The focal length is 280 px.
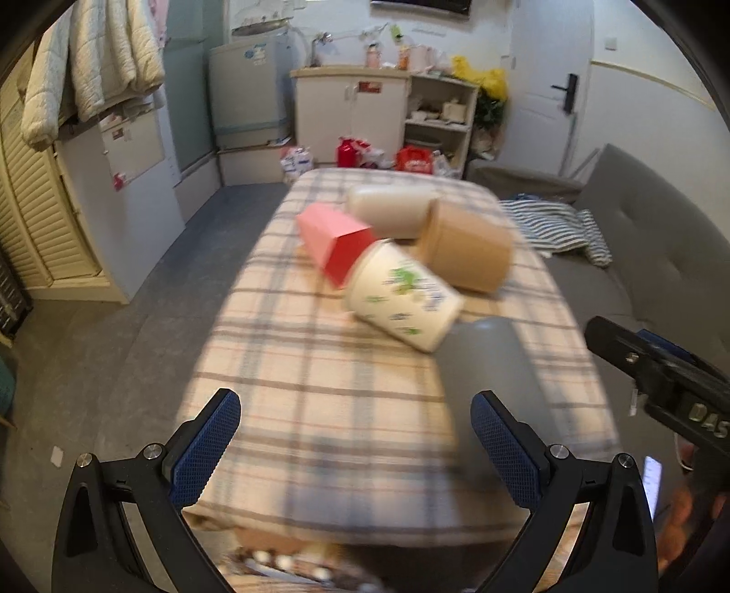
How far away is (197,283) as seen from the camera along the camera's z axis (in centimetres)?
103.3

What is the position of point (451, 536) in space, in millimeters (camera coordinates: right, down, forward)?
(64, 149, 134)

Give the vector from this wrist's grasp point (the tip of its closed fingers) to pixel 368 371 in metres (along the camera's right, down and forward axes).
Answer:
(0.011, 0.013, 0.091)

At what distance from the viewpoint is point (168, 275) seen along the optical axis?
106.3 cm

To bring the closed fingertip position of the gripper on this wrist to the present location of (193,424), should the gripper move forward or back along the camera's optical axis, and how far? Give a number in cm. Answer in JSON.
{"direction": "back", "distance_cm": 5.4}

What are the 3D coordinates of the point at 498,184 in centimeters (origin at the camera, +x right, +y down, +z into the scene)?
(56.8, -50.4, 92.1)

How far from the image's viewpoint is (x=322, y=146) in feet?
5.451

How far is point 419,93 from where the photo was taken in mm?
1518

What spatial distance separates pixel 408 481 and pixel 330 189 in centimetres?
44.6

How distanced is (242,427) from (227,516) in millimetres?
69

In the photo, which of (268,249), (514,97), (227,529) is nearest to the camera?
(227,529)

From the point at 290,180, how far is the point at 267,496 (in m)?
1.854

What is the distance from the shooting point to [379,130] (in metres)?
1.568

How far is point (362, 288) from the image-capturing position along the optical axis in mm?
215

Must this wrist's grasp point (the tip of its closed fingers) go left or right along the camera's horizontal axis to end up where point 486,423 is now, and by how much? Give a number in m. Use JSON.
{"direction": "right", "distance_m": 0.050}

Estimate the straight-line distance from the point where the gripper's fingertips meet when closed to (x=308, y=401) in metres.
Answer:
0.086

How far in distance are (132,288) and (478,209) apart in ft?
4.297

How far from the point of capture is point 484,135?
1.707 meters

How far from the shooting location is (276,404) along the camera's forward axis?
0.198m

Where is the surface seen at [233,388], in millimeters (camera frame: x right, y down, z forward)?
(-96, 61, 204)

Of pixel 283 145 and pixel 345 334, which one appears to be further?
pixel 283 145

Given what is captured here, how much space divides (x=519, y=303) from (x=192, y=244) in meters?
1.419

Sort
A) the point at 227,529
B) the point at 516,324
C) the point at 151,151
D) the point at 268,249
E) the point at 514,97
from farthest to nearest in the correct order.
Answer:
the point at 514,97
the point at 151,151
the point at 268,249
the point at 516,324
the point at 227,529

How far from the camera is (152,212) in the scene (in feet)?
3.359

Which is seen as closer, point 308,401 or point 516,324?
point 308,401

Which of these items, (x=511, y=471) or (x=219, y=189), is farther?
(x=219, y=189)

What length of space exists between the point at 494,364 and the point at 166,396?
0.873 meters
